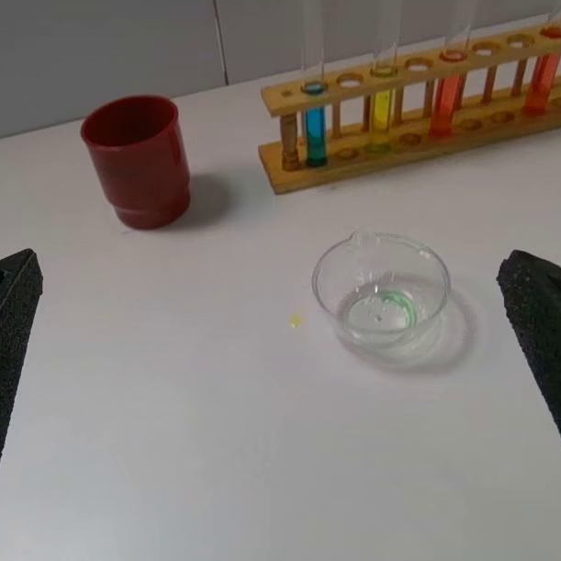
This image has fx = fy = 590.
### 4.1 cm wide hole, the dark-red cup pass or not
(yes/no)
no

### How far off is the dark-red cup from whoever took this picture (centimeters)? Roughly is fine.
46

